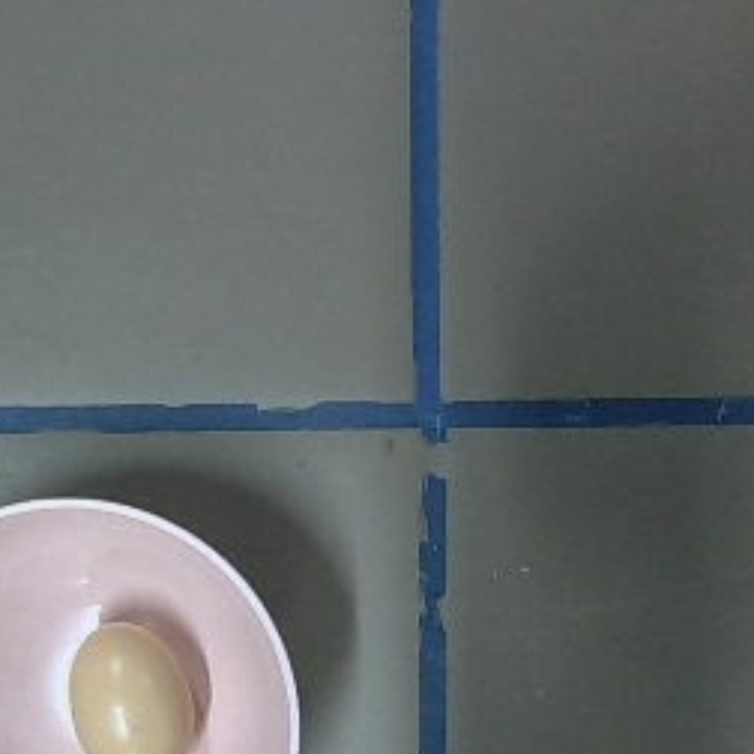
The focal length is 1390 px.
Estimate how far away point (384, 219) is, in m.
0.499
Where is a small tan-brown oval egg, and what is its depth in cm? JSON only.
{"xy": [133, 707], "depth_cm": 48.0}
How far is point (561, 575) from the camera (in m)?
0.506
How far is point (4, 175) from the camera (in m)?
0.505
